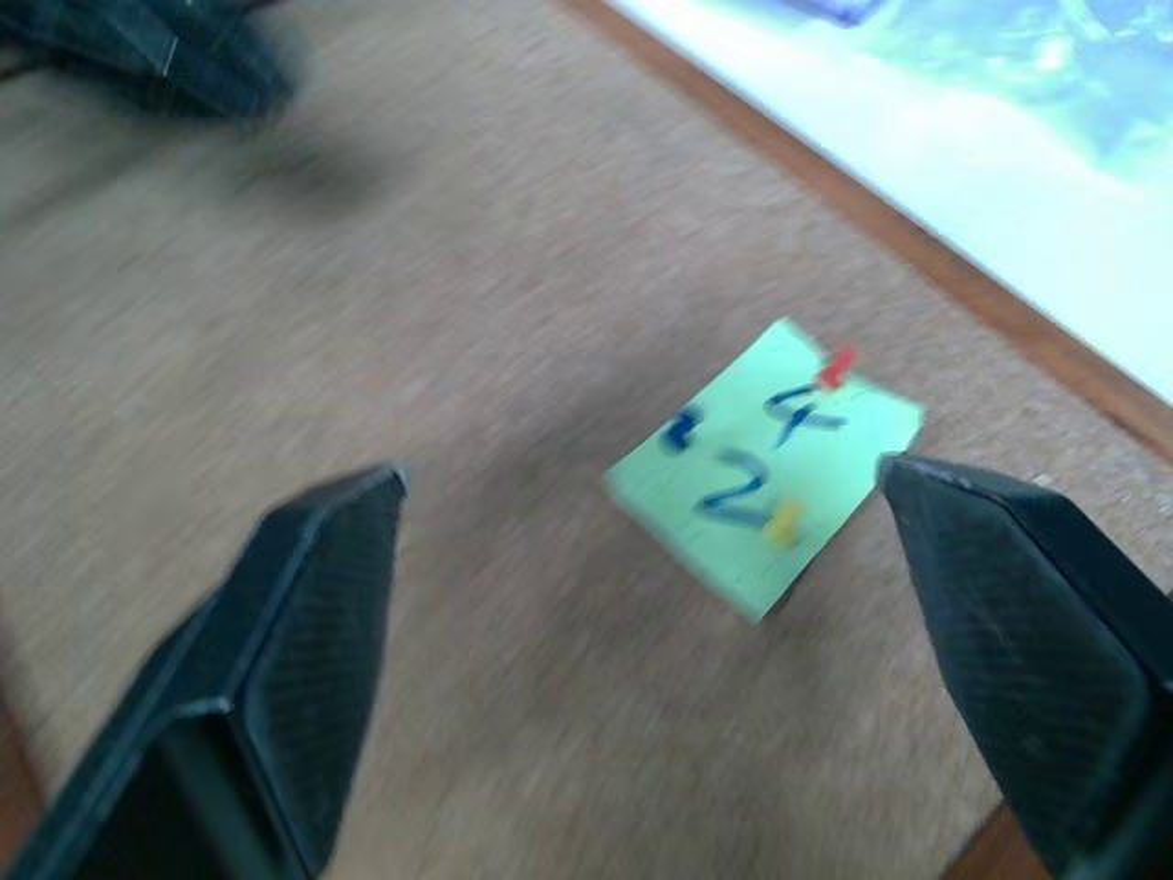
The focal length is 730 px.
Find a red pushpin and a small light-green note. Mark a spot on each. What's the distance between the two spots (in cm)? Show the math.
Red pushpin: pixel (836, 365), depth ≈ 20.9 cm
Small light-green note: pixel (768, 464), depth ≈ 19.0 cm
Offset across the image ≈ 3.8 cm
Depth offset = 20.9 - 19.0 = 1.9 cm
Straight-line distance = √(offset across the image² + depth offset²) = √(3.8² + 1.9²) = 4.2 cm
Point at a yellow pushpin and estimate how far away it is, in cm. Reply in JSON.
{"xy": [783, 525], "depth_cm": 18.1}
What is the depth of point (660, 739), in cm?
15.3
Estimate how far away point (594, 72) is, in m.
0.28
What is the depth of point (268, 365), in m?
0.20
